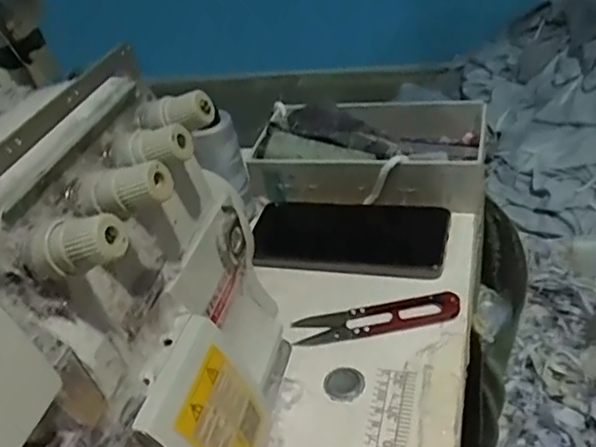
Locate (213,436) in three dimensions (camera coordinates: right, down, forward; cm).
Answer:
(-4.1, 10.3, 29.1)

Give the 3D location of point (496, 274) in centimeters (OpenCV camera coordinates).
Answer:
(20.2, 5.2, 61.0)

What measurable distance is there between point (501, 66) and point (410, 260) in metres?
2.14

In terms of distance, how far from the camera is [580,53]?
2.18 meters

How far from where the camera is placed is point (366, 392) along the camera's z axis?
0.39m

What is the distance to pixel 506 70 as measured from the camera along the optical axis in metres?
2.45

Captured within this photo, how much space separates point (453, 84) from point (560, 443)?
1.82 metres

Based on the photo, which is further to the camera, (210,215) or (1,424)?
(210,215)

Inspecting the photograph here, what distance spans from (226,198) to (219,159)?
146 mm

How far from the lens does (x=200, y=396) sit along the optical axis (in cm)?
29.0

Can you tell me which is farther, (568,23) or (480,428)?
(568,23)

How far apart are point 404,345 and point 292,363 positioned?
0.254ft

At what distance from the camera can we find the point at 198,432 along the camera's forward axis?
0.926 ft

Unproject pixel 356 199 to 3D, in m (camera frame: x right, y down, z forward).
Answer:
(0.052, -0.021, 0.540)

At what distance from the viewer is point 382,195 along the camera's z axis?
52.6 cm

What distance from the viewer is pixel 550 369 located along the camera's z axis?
89.4cm

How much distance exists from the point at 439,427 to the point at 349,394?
0.06 metres

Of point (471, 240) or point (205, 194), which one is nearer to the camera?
point (205, 194)

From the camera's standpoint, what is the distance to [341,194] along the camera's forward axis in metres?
0.54

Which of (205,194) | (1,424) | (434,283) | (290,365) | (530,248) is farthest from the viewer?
(530,248)

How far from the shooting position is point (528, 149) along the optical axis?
1.89 metres

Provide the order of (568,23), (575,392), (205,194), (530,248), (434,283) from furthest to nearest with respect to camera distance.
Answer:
(568,23), (530,248), (575,392), (434,283), (205,194)

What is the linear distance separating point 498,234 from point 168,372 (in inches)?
16.38
